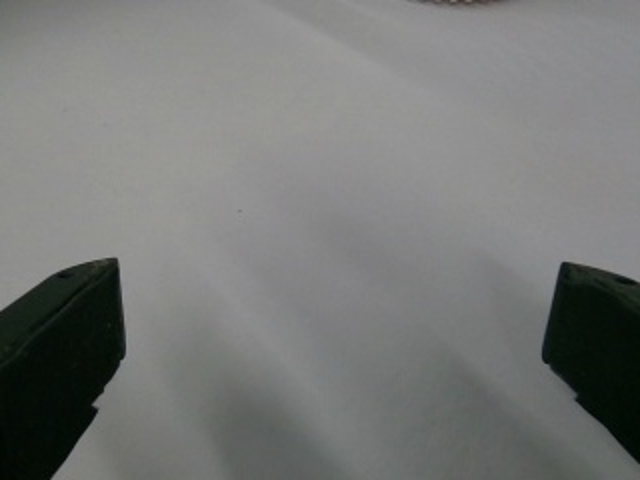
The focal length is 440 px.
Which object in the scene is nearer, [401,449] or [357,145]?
[401,449]

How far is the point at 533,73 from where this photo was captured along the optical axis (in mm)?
183

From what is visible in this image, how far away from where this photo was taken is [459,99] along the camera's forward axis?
176 millimetres

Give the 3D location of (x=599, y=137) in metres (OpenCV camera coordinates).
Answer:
(0.099, -0.037, 0.161)

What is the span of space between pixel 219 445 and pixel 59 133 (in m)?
0.146

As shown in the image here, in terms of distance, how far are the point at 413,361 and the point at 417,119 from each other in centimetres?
9.6

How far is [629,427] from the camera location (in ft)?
0.243

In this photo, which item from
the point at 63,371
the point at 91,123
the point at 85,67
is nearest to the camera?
the point at 63,371

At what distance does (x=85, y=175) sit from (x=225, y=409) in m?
0.108

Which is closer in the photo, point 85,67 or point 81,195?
point 81,195

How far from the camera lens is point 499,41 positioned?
196 millimetres

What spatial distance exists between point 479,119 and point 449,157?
0.024 meters

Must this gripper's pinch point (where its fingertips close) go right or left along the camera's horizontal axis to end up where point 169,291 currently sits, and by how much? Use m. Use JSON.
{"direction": "left", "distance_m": 0.048}

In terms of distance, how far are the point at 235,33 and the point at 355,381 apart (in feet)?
0.576

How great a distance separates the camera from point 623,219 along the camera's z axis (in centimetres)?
14.1

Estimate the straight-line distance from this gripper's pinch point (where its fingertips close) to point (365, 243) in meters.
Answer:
0.030

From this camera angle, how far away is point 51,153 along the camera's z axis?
0.555 ft

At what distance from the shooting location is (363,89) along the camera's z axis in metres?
0.182

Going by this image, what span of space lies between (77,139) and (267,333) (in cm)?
12.1

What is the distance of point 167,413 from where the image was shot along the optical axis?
0.364 feet

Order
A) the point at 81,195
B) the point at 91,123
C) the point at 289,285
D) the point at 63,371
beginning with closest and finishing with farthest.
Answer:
1. the point at 63,371
2. the point at 289,285
3. the point at 81,195
4. the point at 91,123

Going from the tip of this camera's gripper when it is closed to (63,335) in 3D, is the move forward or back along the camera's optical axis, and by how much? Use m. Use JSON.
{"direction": "back", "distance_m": 0.050}

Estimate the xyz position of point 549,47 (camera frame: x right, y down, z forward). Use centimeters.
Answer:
(9.7, -8.3, 19.2)

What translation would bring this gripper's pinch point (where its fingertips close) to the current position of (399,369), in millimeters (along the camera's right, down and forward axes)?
(20, 28, 4)

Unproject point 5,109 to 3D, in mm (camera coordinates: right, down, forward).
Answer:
(-144, -60, 187)

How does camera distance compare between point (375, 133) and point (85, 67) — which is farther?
point (85, 67)

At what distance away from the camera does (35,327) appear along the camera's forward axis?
5.8cm
